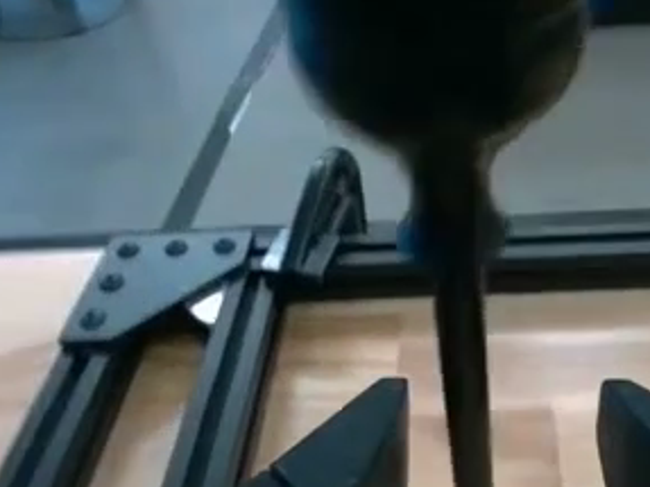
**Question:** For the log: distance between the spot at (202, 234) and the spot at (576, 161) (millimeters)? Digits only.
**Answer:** 1685

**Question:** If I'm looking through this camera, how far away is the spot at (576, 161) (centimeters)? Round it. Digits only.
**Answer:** 184

